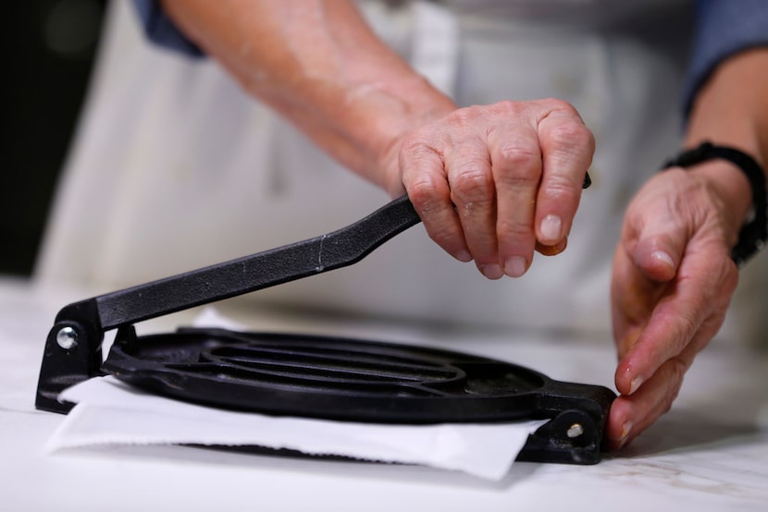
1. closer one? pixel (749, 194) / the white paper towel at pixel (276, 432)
The white paper towel at pixel (276, 432).
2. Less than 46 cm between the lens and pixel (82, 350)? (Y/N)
N.
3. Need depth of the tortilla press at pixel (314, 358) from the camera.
60.7 cm.
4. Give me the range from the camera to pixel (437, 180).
58.2 cm.
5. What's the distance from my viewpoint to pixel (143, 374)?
55.4 cm.
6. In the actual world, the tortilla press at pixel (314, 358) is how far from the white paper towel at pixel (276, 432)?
8.3 cm.
